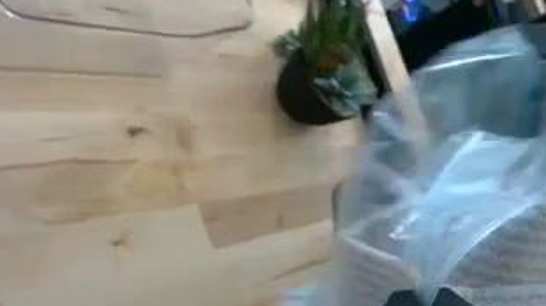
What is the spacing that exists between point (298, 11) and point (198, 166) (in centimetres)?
32.7

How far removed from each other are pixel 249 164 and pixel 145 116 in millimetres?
120

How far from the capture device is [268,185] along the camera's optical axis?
0.612m

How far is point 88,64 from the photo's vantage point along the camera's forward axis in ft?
1.702

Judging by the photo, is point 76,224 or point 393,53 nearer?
point 76,224

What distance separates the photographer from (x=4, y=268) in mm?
402

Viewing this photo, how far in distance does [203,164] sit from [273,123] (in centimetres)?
12.7

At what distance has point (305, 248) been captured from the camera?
612 millimetres

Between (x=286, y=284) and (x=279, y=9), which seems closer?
(x=286, y=284)

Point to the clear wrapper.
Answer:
[474, 203]

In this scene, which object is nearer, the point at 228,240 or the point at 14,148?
the point at 14,148

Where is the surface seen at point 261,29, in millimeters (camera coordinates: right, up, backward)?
(-10, 147, -715)

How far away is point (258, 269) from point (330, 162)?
202mm

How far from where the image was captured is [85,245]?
44.6cm

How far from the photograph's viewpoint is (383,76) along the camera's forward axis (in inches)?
34.79

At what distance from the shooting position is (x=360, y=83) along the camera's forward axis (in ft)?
2.086

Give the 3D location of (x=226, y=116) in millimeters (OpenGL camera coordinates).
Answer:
(-45, 36, -609)

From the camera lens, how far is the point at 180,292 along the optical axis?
484 mm
